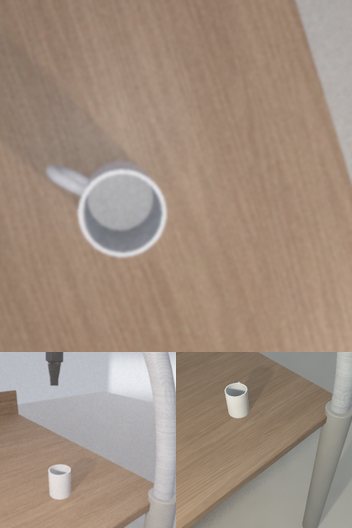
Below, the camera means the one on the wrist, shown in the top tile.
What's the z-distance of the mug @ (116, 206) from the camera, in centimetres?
Estimated at 44.9 centimetres.
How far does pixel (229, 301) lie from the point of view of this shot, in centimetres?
The camera is 47.9 centimetres from pixel (229, 301).
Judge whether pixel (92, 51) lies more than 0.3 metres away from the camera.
yes
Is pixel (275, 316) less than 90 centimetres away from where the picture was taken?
yes
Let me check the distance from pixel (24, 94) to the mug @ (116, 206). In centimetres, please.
My estimate is 13.8 centimetres.
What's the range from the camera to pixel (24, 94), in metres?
Looks like 0.430 metres.
